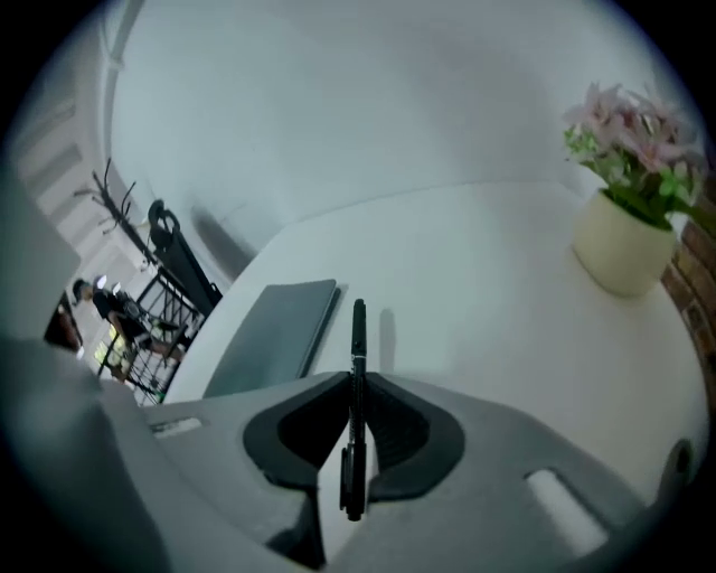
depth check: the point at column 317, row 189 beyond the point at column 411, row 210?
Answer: yes
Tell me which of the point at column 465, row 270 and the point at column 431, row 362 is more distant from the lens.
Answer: the point at column 465, row 270
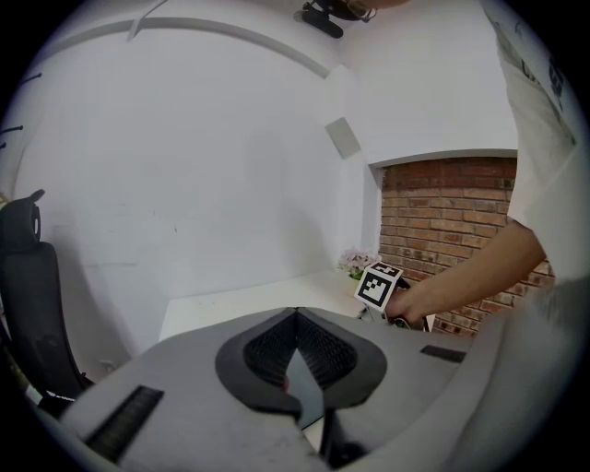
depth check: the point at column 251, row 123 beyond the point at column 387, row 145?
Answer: no
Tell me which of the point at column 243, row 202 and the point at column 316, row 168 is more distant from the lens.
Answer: the point at column 316, row 168
